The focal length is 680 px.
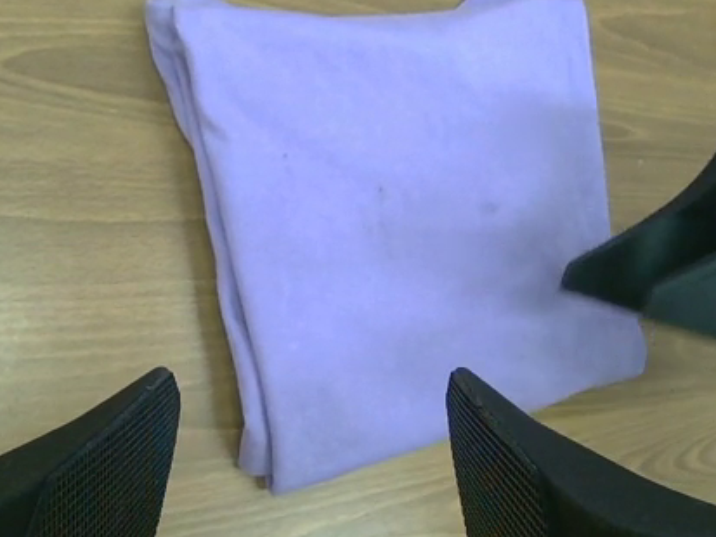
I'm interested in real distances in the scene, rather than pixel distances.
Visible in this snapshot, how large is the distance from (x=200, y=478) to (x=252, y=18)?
20.0cm

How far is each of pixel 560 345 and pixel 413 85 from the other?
0.16m

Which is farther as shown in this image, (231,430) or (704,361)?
(704,361)

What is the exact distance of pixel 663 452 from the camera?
409 millimetres

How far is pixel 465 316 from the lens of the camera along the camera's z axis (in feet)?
1.13

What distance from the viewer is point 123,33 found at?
0.30 meters

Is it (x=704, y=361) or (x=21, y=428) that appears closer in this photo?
(x=21, y=428)

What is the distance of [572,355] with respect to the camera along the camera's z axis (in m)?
0.37

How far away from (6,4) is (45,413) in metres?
0.17

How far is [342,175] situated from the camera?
0.33 meters

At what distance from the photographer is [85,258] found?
279mm

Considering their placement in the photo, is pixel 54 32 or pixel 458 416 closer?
pixel 458 416

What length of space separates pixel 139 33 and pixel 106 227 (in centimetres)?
9.1

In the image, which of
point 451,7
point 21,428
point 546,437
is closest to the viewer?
point 546,437

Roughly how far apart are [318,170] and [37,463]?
0.24 m

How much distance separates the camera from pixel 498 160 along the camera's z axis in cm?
37.0

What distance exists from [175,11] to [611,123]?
0.925 ft

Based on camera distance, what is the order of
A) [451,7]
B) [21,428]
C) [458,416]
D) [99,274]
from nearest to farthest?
[458,416] → [21,428] → [99,274] → [451,7]

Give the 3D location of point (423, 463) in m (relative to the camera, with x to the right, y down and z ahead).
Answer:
(0.033, 0.097, 0.334)

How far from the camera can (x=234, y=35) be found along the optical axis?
0.29 m

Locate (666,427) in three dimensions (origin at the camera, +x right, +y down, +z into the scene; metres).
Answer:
(0.188, 0.097, 0.414)

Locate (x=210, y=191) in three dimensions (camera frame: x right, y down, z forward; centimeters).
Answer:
(-6.2, -3.2, 28.5)

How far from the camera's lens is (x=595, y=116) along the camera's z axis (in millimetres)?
404
